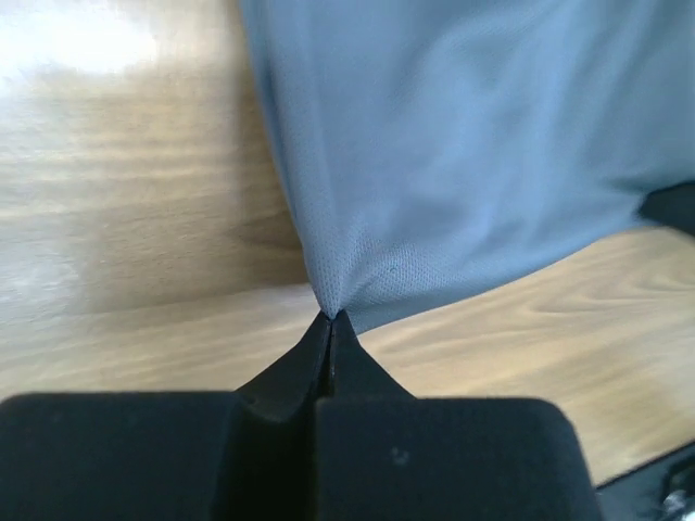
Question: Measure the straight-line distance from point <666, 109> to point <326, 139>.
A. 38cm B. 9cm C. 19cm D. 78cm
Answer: C

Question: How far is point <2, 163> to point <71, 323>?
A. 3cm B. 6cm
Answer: B

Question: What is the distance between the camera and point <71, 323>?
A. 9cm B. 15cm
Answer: B

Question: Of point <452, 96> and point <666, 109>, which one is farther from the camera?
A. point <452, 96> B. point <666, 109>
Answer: B

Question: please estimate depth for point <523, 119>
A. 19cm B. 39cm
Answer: A

